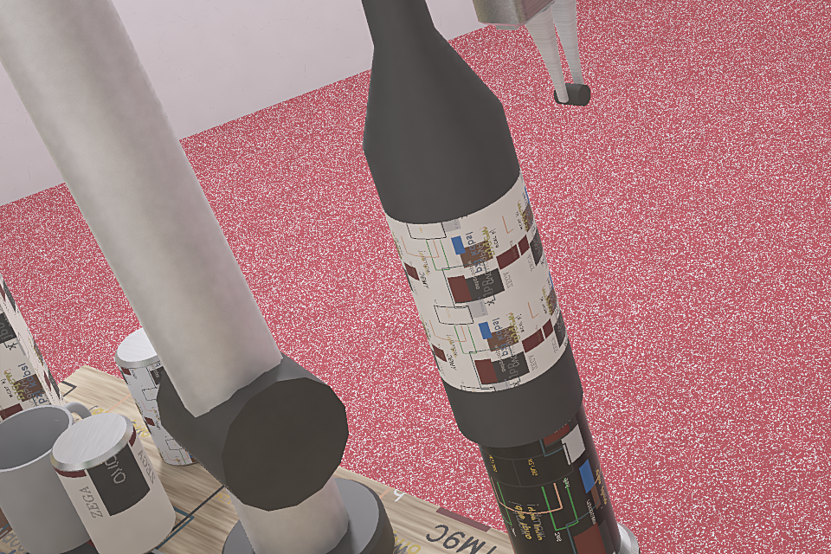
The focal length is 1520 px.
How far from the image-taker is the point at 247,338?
108.7 cm

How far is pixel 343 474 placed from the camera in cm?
132.1

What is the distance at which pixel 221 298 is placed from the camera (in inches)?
41.87

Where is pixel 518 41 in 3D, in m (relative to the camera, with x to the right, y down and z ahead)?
(0.275, -0.631, 4.075)

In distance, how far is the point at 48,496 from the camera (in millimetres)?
1312

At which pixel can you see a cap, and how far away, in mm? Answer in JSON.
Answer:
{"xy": [576, 94], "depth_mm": 1219}

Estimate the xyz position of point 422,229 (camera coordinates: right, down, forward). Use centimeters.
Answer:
(0.4, -2.4, 78.1)

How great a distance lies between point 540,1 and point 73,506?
59.6cm

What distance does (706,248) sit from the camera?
297.4 cm

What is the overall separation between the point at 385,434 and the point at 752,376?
66.2cm

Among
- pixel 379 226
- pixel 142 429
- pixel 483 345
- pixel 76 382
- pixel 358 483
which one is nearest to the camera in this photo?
pixel 483 345

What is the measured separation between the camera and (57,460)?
4.147ft

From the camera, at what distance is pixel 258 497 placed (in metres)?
1.11

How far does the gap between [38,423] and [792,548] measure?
4.178 feet

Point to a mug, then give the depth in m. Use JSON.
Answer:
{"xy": [38, 480], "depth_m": 1.302}

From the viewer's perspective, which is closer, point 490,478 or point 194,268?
point 490,478

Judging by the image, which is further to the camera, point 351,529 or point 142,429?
point 142,429

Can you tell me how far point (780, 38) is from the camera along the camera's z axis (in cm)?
365.0

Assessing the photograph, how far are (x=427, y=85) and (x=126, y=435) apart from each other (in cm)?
61.7
